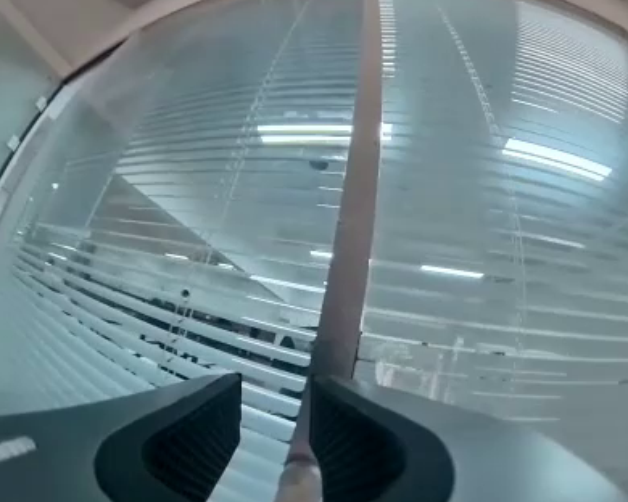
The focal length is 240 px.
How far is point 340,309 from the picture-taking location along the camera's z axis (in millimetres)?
197

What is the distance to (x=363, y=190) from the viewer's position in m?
0.231

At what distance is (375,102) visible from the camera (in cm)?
27.2

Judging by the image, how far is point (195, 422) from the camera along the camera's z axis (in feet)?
0.201

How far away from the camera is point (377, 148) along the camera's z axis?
0.797 feet

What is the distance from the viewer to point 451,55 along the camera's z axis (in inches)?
12.55
